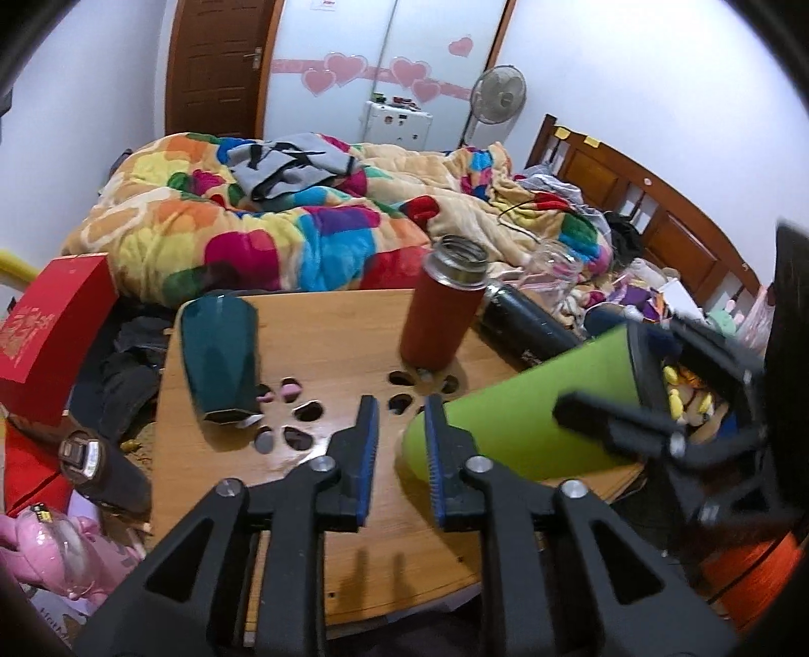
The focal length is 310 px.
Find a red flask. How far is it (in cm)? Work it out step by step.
Position in the image: (443, 309)
Edge pixels: (411, 301), (475, 320)
Apparent size = √((475 − 411)² + (320 − 301)²) = 67 px
True size ≈ 5.9 cm
Depth = focal length × true size / apparent size = 310 × 5.9 / 67 = 27.3 cm
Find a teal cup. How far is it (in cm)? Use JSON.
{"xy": [220, 357], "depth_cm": 19.6}
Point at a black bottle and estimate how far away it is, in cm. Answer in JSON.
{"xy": [526, 324], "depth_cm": 32.6}
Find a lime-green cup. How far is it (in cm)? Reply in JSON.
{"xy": [526, 420], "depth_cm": 12.3}
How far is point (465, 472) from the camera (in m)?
0.076
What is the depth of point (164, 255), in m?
0.380
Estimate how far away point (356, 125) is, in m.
1.784
